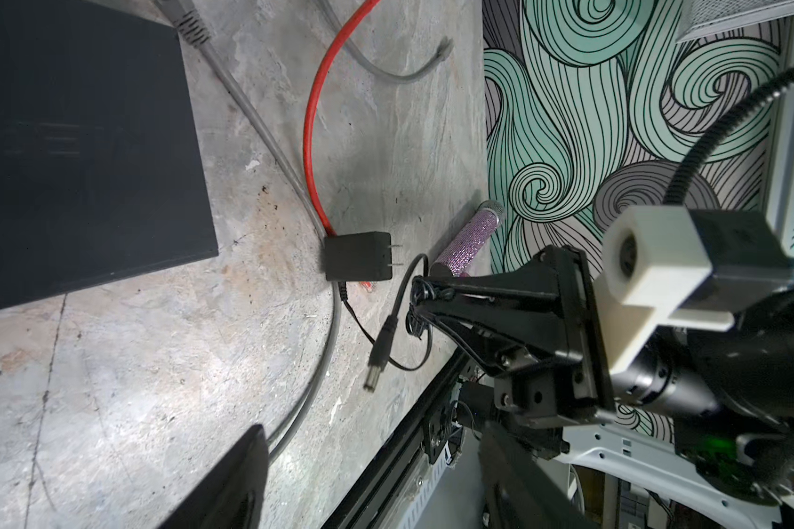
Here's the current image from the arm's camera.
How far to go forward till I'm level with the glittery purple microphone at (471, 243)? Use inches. 13.8 inches
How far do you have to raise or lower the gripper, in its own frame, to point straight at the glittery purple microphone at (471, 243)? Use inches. 4.1 inches down
